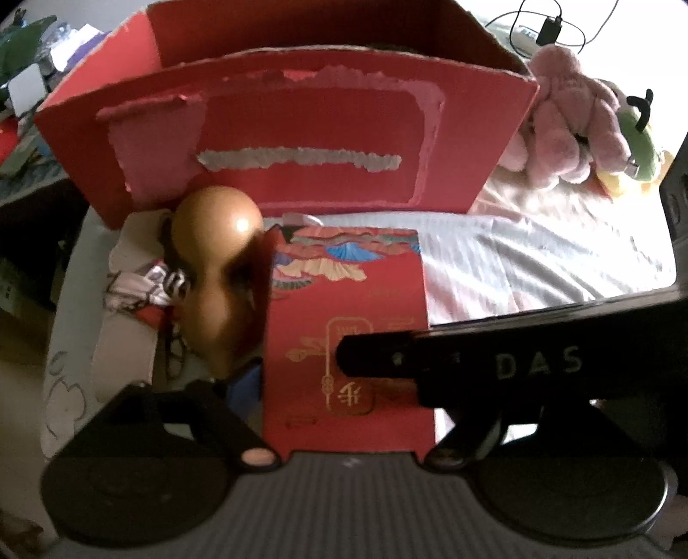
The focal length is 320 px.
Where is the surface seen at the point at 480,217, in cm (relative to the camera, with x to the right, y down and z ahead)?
(10.0, -5.4, 23.7)

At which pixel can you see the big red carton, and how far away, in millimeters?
[300, 142], 165 millimeters

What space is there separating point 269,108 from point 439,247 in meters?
0.15

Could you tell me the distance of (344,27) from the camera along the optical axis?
241 millimetres

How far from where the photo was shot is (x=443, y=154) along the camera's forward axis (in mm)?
180

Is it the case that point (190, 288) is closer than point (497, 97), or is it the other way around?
point (497, 97)

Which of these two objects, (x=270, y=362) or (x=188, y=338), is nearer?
(x=270, y=362)

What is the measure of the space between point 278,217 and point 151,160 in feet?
0.34

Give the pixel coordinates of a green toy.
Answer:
[640,142]

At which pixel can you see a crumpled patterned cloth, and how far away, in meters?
(142, 283), 0.162 meters

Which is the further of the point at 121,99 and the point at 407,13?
the point at 407,13

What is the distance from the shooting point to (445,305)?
21.0 cm

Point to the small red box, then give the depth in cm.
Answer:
(353, 318), 14.9 cm

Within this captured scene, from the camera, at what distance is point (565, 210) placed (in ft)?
0.88

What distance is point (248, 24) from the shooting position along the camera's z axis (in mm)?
223

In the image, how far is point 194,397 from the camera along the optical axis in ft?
0.28

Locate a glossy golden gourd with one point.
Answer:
[214, 267]

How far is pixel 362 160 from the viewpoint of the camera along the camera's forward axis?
181mm

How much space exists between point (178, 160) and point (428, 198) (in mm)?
170

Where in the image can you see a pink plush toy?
(567,128)

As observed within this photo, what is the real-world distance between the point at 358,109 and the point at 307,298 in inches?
3.92

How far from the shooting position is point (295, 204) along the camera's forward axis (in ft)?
0.71

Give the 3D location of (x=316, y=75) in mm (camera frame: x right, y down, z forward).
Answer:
(-17, -97, 125)
